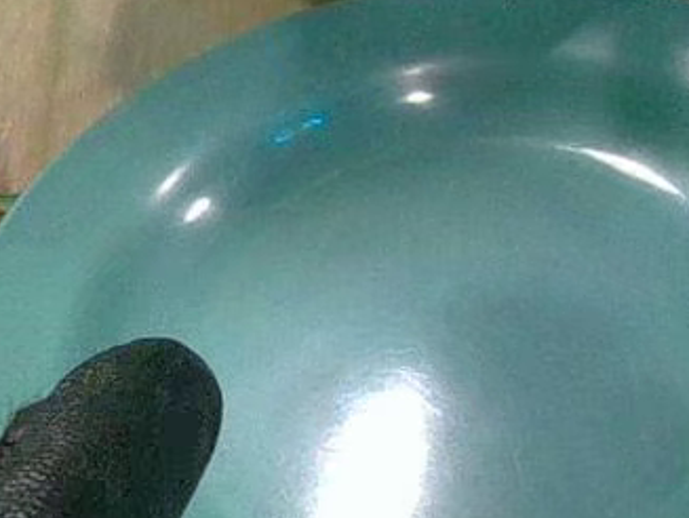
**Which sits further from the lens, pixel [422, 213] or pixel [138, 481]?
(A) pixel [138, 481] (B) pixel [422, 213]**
(B) pixel [422, 213]

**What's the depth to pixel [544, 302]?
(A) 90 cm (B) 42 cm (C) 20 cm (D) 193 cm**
(C) 20 cm

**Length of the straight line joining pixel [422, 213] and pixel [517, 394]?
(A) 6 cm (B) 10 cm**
(A) 6 cm

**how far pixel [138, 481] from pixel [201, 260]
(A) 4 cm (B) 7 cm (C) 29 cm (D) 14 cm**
(D) 14 cm

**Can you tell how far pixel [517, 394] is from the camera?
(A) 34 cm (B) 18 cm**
(B) 18 cm

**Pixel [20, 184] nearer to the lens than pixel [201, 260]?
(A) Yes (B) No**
(B) No

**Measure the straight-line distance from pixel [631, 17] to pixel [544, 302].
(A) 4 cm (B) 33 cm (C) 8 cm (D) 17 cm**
(C) 8 cm

